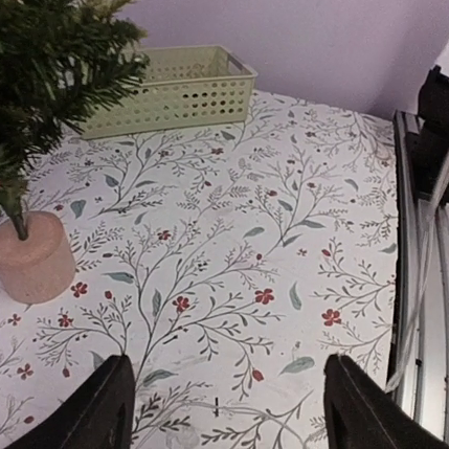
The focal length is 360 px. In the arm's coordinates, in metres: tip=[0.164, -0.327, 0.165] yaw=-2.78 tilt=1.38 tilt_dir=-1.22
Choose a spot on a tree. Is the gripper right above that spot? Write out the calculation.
Tree: pixel (14, 46)
Going straight down, the gripper lands: below the picture
Gap right in the picture ≈ -0.097 m
Gap up in the picture ≈ 0.094 m
Picture right, in the arm's axes = (cos(yaw), sin(yaw)) = (cos(-2.78), sin(-2.78)) = (-0.935, -0.354)
Picture up, in the arm's axes = (-sin(yaw), cos(yaw)) = (0.354, -0.935)
Move = gap right * picture right + gap up * picture up = -0.097 * (-0.935, -0.354) + 0.094 * (0.354, -0.935) = (0.124, -0.054) m
New position = tip + move = (0.164, -0.327) + (0.124, -0.054) = (0.288, -0.381) m
Length of the move = sqrt(0.124^2 + (-0.054)^2) = 0.135 m
Lined up (within 0.02 m)? 0.135 >= 0.02, so no
